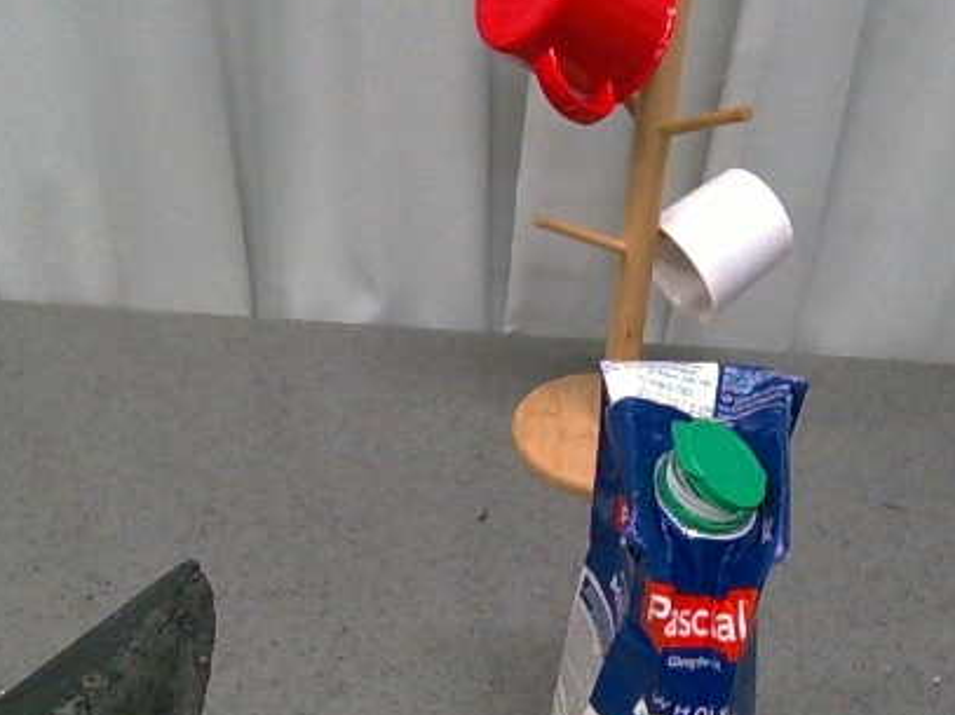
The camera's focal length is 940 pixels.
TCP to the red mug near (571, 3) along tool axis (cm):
36.7
